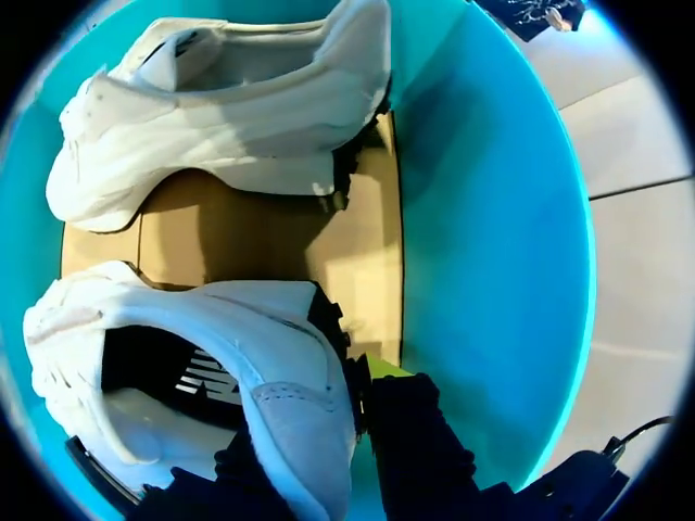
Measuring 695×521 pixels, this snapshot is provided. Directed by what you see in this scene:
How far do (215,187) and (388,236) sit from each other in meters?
0.135

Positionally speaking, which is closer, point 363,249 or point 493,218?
point 493,218

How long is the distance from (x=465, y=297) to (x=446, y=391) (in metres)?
0.056

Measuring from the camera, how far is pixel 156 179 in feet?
0.389

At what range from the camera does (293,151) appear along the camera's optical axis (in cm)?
10.9

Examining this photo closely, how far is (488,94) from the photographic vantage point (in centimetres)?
7.1

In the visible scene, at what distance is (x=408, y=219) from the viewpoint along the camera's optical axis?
0.161 metres

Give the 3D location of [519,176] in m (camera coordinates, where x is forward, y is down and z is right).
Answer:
(0.067, -0.036, 0.069)

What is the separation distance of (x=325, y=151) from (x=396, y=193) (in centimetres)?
7.6

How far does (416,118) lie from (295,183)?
0.332ft

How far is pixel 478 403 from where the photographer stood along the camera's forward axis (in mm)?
82

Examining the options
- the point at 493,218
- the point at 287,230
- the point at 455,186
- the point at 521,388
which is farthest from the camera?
the point at 287,230

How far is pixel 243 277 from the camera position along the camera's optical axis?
14.5cm

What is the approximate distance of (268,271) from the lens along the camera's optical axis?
149 mm

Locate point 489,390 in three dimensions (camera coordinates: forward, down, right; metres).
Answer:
(0.078, 0.056, 0.065)

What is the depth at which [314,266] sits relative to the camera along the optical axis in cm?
15.6

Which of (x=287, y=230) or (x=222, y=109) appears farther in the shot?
(x=287, y=230)
